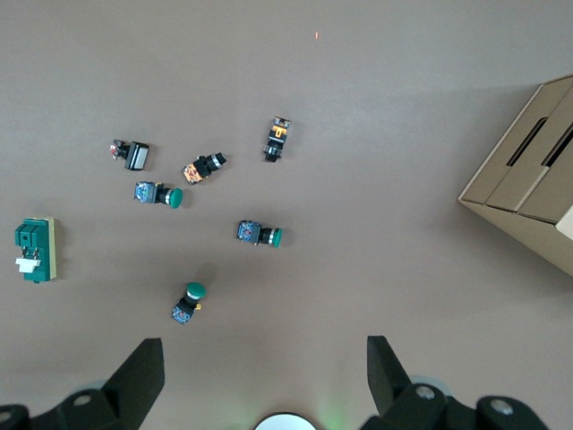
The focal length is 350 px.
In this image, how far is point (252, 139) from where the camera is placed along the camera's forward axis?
0.629m

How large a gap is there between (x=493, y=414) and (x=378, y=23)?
0.635m

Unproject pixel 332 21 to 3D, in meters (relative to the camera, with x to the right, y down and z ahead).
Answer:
(0.076, -0.334, 0.591)

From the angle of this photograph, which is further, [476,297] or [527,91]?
[476,297]

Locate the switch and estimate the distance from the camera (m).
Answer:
[37,249], 0.639 m

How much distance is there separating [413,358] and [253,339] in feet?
1.054

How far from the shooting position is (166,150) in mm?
638

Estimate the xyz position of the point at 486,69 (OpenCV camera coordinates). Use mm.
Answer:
(343, -254, 594)

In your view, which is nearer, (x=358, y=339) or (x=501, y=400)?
(x=501, y=400)

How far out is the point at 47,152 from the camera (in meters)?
0.648

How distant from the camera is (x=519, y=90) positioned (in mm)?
598

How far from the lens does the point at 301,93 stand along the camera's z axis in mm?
613

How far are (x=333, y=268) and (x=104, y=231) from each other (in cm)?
44.9

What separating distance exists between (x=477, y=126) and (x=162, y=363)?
0.644 m

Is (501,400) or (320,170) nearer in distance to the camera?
(501,400)

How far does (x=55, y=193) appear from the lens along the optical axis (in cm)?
66.0

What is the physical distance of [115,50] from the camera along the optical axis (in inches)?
24.13

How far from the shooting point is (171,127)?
0.631 meters
